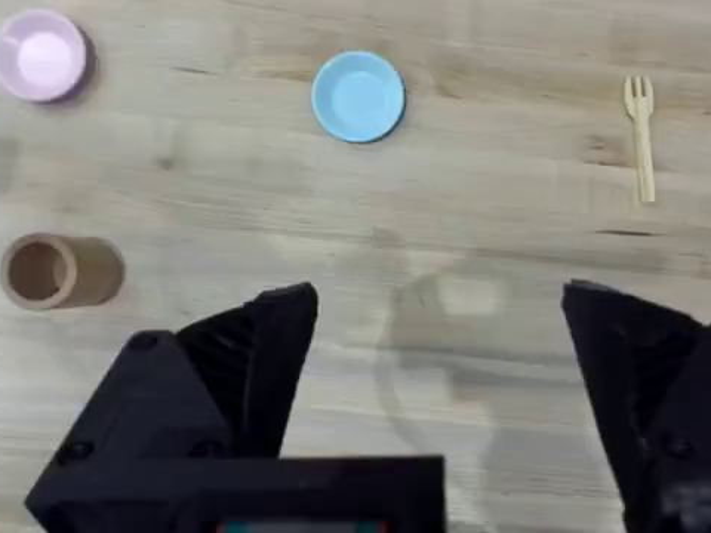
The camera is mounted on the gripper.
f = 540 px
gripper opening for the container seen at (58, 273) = 5.4 cm
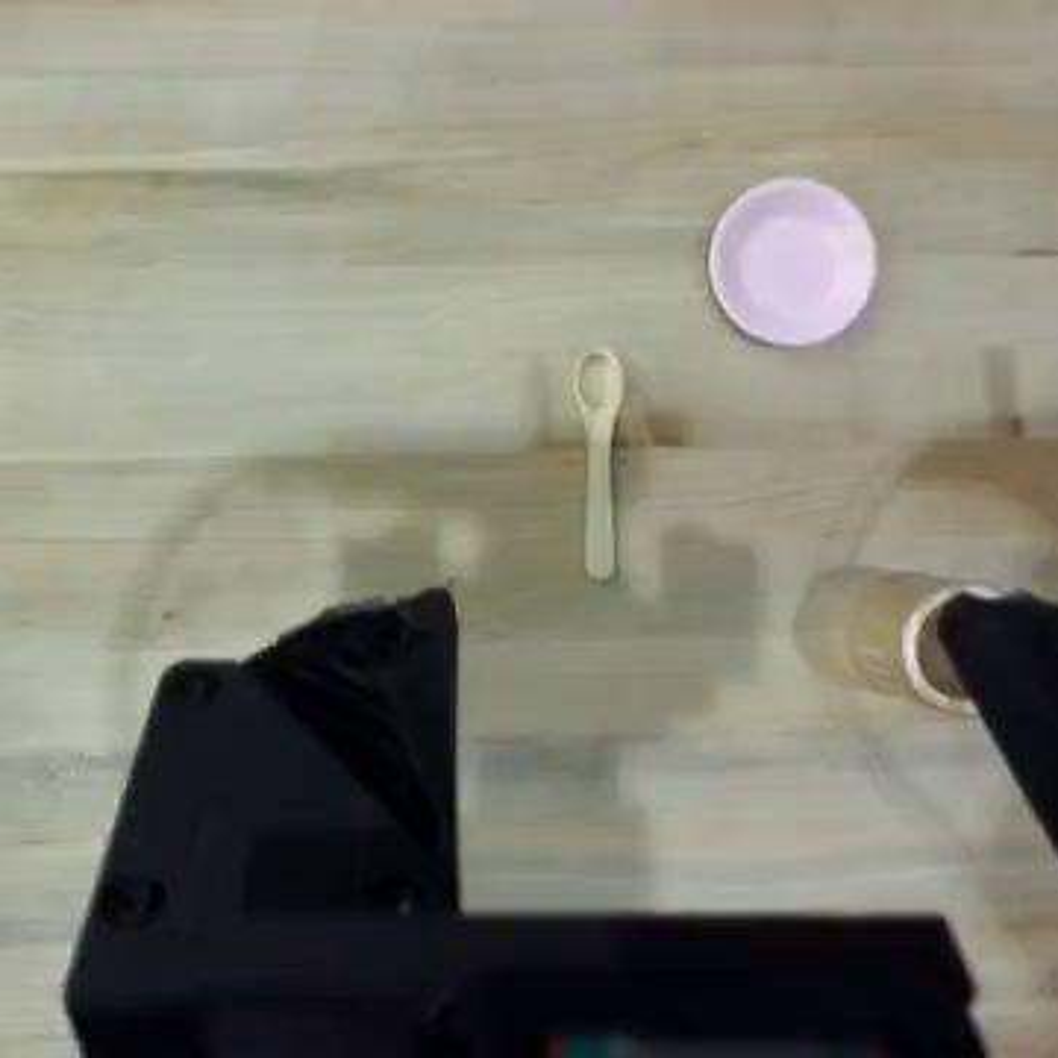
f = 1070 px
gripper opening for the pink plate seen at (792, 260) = 7.9 cm
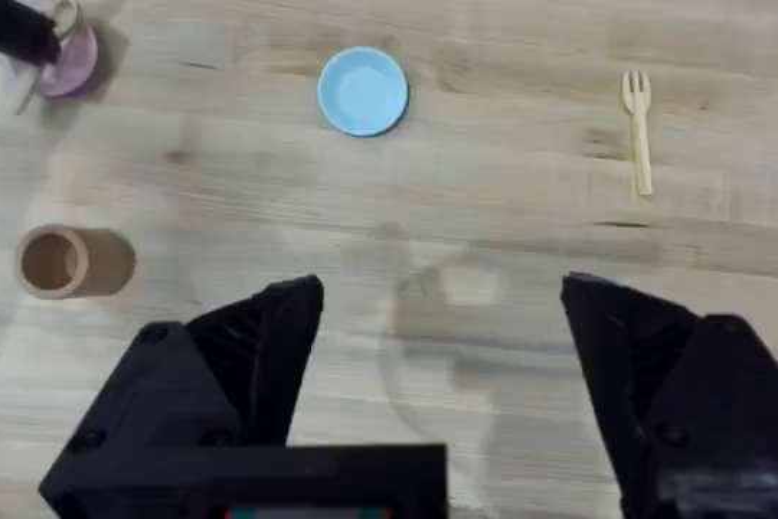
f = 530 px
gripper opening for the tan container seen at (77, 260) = 5.5 cm
